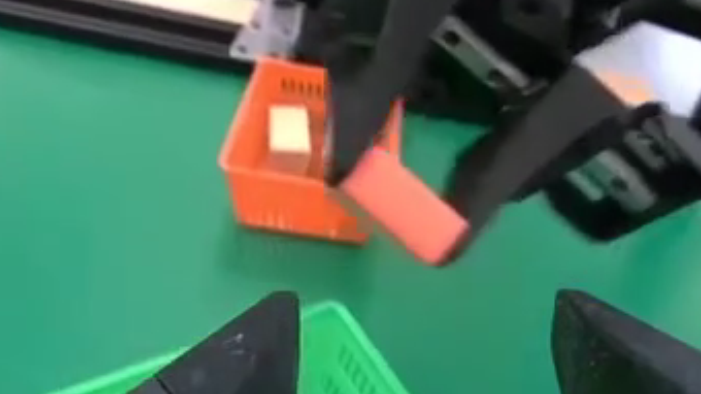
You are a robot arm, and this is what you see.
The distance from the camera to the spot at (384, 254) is 45.0 centimetres.
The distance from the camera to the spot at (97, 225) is 43.1 centimetres.
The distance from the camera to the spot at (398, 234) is 17.6 centimetres.
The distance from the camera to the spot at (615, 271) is 47.1 centimetres.
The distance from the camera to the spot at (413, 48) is 19.0 centimetres.
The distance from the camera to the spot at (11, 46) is 58.0 centimetres.
